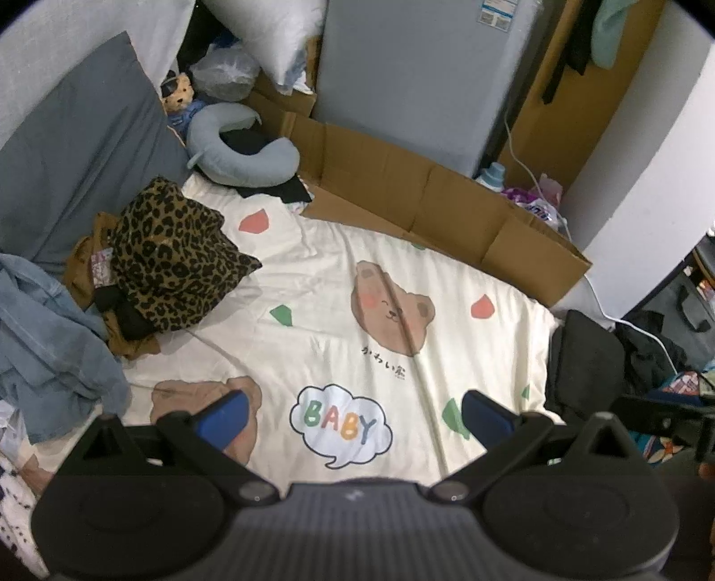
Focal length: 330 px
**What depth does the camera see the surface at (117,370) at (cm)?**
44.4

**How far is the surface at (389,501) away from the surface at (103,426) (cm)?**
8.5

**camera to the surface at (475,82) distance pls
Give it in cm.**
50.8

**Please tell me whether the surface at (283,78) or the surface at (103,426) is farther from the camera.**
surface at (283,78)

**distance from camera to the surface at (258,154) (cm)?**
68.5

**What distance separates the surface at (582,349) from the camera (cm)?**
63.8

